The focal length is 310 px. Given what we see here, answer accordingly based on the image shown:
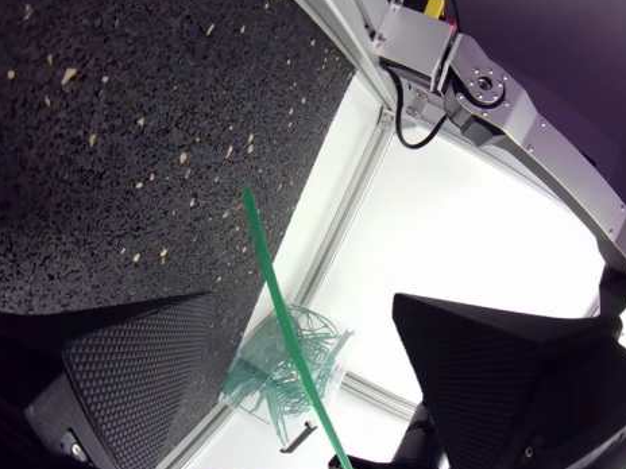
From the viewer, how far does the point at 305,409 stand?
16.59 inches

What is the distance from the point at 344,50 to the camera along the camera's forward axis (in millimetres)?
228

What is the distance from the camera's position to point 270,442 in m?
0.59

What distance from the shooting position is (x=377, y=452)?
0.65 m

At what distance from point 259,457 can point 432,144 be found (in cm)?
79.7

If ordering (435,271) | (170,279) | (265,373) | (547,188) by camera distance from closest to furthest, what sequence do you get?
(170,279), (265,373), (547,188), (435,271)

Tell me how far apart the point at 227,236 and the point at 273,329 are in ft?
1.19

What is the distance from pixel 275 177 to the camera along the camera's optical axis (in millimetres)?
252

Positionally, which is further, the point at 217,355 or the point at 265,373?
the point at 265,373

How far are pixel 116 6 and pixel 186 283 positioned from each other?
0.18 m

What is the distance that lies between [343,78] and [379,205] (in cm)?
46.0

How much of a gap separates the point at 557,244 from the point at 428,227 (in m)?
0.35

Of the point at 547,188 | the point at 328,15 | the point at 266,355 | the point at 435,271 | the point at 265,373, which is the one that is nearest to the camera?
the point at 328,15

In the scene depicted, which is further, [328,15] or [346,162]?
[346,162]

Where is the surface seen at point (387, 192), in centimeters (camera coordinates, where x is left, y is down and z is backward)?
(-17.3, -9.7, -68.9)

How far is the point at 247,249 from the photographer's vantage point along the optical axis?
276 mm

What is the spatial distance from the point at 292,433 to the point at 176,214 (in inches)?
17.74

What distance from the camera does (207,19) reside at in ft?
0.32

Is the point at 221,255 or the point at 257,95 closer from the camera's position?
the point at 257,95

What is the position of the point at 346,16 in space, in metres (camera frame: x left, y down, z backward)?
(-0.021, -0.131, -0.151)

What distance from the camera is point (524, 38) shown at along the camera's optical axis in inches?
49.62

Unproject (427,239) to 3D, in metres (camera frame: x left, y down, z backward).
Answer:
(-0.267, 0.013, -0.686)

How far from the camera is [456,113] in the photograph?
0.24m
